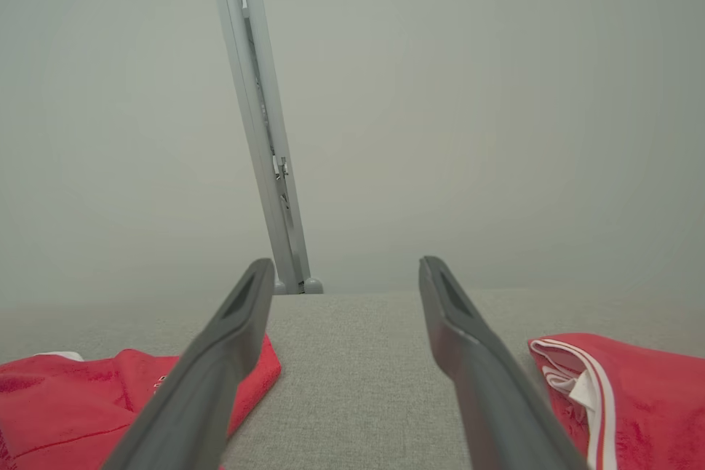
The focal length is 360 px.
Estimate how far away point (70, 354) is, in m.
0.376
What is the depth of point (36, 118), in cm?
72.7
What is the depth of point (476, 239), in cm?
65.7
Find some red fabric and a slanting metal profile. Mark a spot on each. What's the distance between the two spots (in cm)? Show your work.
Red fabric: pixel (46, 409), depth ≈ 23.2 cm
Slanting metal profile: pixel (256, 78), depth ≈ 64.9 cm
Gap in the image plane ≈ 37.1 cm
Depth gap = 64.9 - 23.2 = 41.7 cm
Distance = sqrt(gap in the image plane^2 + depth gap^2) = sqrt(37.1^2 + 41.7^2) = 55.8 cm
